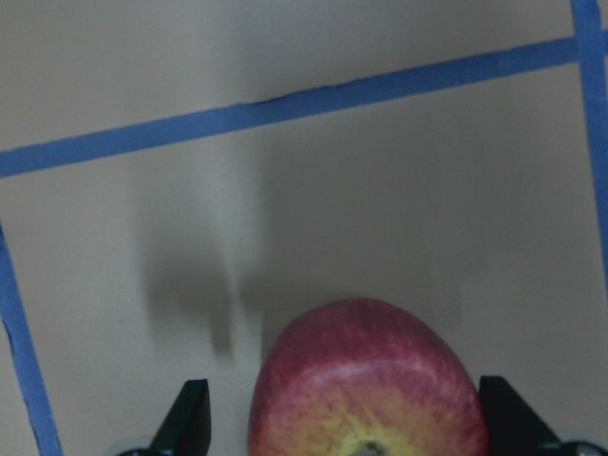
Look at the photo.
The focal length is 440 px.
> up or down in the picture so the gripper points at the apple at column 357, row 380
up
